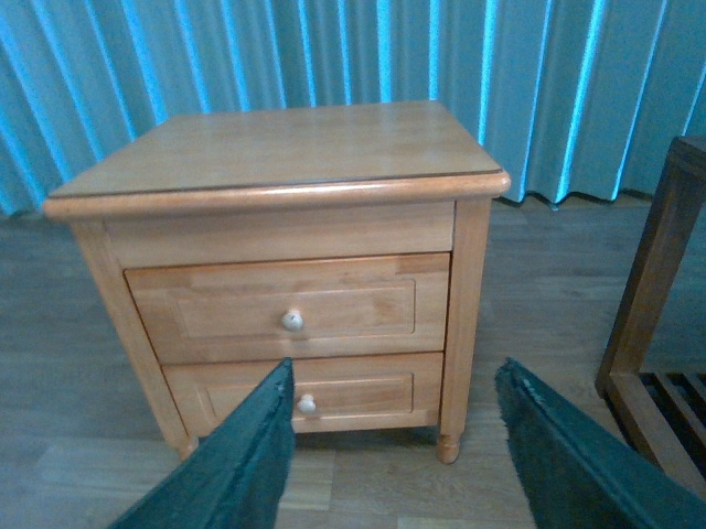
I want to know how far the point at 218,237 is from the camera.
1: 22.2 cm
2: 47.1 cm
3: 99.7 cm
2
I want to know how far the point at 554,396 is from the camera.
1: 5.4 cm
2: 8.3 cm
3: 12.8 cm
2
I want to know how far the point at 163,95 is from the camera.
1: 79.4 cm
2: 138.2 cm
2
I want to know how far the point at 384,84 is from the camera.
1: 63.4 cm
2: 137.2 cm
2
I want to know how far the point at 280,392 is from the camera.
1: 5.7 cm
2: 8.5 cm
2
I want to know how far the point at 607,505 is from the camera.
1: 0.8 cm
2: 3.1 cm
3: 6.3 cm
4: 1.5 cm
3
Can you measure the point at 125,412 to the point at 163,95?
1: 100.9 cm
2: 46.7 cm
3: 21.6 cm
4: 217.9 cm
1
